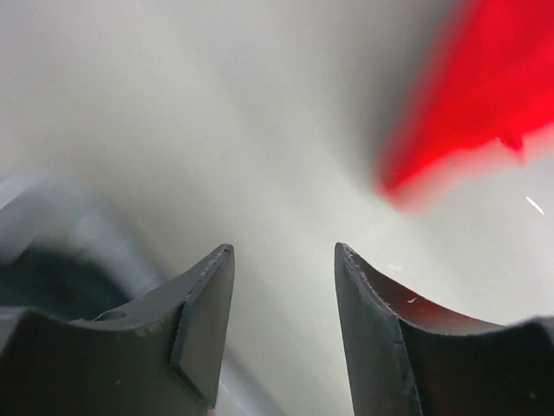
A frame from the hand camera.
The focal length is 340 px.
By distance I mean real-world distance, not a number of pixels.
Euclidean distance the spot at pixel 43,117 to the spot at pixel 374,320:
36.1 centimetres.
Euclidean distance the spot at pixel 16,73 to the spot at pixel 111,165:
12.0 centimetres.
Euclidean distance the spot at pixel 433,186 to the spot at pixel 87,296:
32.9 centimetres.
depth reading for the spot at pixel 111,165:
32.5 centimetres.
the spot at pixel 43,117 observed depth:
32.1 centimetres.
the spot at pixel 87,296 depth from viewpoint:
30.0 centimetres.
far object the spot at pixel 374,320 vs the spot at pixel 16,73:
The spot at pixel 16,73.
